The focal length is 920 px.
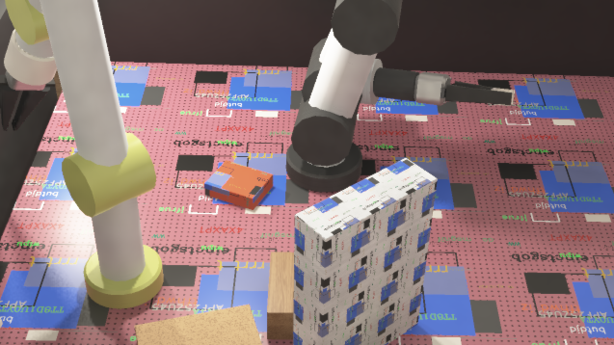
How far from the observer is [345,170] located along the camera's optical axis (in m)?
1.51

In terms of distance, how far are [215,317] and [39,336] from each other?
0.24 meters

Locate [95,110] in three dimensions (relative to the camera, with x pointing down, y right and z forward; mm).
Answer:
(-76, -257, 1138)

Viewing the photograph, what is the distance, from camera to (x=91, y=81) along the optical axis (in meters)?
1.12

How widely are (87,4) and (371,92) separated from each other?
1.757 ft

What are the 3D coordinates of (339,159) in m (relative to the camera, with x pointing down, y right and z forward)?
(-0.021, 0.053, 1.479)

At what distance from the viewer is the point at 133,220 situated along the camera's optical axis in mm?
1247

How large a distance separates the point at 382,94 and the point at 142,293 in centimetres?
49.4

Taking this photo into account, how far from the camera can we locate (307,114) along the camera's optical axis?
4.754 feet

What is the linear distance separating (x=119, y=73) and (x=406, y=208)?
34.17 inches

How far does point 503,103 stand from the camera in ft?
4.63

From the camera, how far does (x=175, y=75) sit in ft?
5.89

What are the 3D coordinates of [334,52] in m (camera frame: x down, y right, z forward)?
(-0.181, 0.042, 1.393)

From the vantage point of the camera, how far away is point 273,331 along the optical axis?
49.10 inches

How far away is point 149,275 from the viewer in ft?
4.28

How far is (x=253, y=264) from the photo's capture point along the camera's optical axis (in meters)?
1.38
